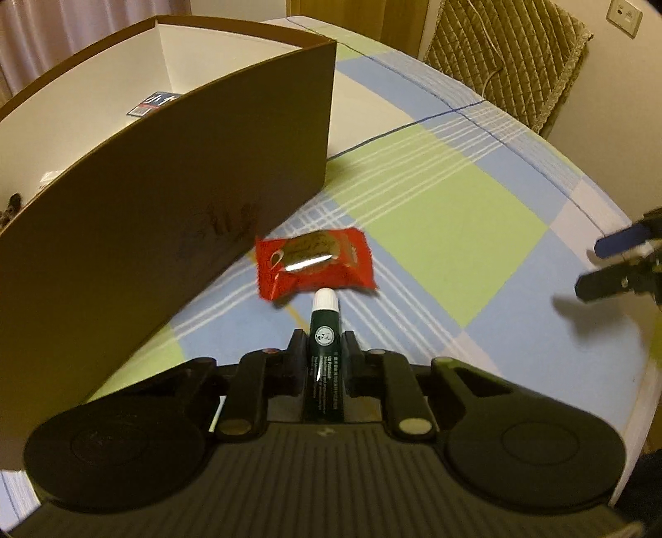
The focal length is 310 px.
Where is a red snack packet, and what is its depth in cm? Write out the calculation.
Position in the image: (325, 258)
Endpoints: (257, 270), (371, 256)
Apparent size = sqrt((371 - 257)^2 + (270 - 256)^2) = 115 px
Real size: about 6.9 cm
Distance = focal length * real size / apparent size = 310 * 6.9 / 115 = 18.6 cm
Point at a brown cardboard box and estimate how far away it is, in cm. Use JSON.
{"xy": [159, 200], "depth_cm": 11.8}
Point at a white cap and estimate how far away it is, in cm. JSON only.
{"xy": [325, 299], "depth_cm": 16.7}
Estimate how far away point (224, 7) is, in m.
0.685
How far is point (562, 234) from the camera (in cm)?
22.1
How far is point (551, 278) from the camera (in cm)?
19.6
